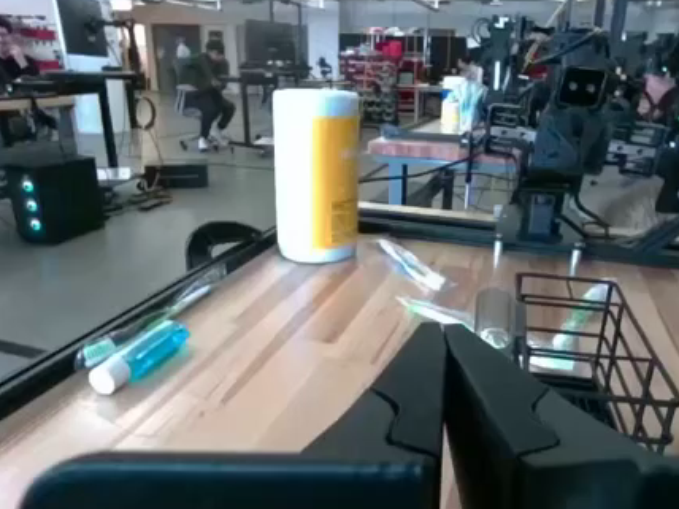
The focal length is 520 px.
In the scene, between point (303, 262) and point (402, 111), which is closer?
point (303, 262)

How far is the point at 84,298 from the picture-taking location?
2.62 meters

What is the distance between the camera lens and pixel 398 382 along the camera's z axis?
0.250 ft

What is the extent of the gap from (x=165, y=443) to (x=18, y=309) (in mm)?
2560

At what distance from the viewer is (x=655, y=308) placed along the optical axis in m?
0.53

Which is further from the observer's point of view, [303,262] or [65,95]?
[65,95]

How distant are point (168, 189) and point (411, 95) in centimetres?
221.5

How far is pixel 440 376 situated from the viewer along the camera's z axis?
0.257 feet

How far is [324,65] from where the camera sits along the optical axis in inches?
180.85

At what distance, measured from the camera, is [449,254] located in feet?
2.32

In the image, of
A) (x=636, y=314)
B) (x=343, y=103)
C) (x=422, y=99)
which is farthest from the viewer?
(x=422, y=99)

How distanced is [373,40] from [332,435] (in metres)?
4.81

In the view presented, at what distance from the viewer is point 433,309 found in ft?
1.72

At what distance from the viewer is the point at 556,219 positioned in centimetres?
70.6

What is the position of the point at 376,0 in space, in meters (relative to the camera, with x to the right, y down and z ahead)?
(0.330, -2.170, 4.415)

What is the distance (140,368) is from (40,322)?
2.28 meters

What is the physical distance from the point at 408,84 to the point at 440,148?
9.180ft

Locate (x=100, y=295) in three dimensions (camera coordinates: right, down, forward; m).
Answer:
(-1.166, 0.205, 2.653)

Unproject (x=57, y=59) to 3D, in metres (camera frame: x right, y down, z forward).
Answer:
(-1.992, -1.391, 3.900)

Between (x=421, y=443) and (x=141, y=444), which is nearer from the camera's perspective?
(x=421, y=443)

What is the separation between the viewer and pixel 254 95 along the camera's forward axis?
4.73 m

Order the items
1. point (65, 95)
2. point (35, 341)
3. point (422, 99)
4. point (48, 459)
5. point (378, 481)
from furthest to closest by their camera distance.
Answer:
point (422, 99) > point (65, 95) > point (35, 341) > point (48, 459) > point (378, 481)

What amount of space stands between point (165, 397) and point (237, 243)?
0.32 metres
